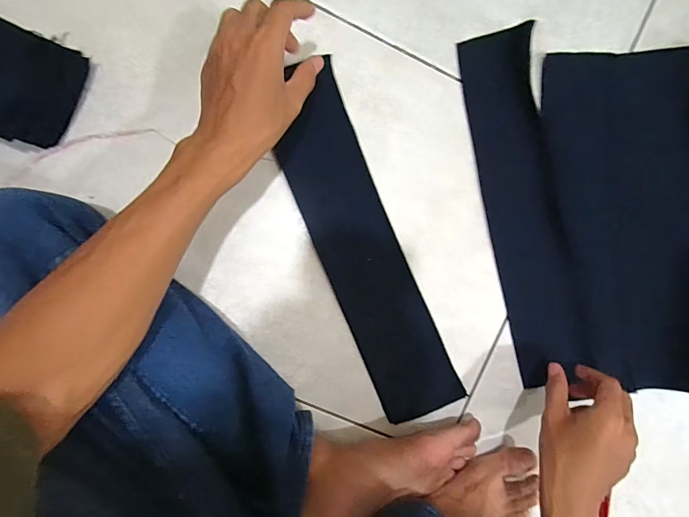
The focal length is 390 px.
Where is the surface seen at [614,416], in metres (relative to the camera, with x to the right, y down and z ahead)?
(0.249, 0.145, 0.353)

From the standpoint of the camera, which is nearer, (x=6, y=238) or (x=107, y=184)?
(x=6, y=238)

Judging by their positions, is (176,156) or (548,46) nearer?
(176,156)

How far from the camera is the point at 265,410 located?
38.6 centimetres

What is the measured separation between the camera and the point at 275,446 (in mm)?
380

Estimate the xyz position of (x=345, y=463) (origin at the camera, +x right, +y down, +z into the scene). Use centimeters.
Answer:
(0.1, 21.1, 40.3)

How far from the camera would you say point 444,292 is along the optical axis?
444 mm

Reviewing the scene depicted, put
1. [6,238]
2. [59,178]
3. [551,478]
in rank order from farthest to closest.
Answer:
[59,178]
[551,478]
[6,238]

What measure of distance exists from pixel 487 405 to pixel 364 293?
0.642ft

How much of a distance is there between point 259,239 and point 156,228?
0.469 feet

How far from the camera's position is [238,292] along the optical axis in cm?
42.3

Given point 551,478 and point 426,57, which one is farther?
point 426,57

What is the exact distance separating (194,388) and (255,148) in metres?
0.221

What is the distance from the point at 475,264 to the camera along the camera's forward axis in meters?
0.444

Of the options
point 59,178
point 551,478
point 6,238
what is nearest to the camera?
point 6,238

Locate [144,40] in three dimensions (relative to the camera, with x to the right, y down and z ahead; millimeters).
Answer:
(-204, -223, 407)

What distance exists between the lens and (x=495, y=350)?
449 mm

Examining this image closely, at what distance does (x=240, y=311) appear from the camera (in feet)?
1.399

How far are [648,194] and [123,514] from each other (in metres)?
0.603

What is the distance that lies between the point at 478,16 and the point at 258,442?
502 mm

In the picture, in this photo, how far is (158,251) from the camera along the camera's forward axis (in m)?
0.286

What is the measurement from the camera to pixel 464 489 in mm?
420

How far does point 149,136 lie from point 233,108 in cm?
15.9
